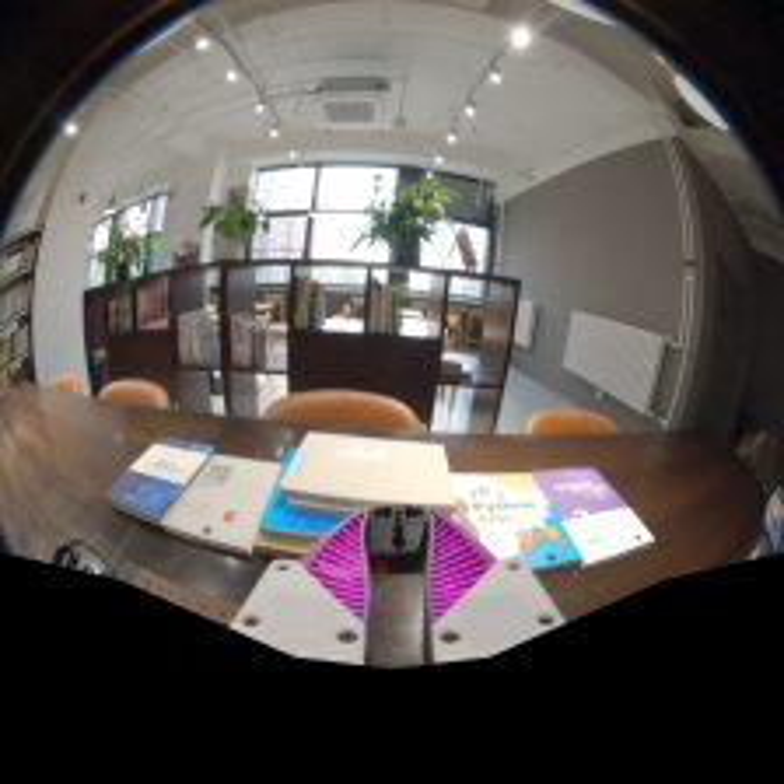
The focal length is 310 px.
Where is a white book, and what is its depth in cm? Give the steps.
Pixel: (327, 470)
Edge pixels: (293, 468), (450, 482)
Span in the image = √((450 − 293)² + (482 − 468)²) = 158 px
True span ≈ 22.8 cm
Depth = focal length × true span ÷ span in the image = 310 × 22.8 ÷ 158 = 44.7 cm
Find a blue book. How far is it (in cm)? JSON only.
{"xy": [152, 484], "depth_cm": 38.8}
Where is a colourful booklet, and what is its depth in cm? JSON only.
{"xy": [509, 516], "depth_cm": 46.1}
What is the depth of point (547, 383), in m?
3.901
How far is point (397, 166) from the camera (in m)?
4.947
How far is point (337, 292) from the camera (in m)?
5.208
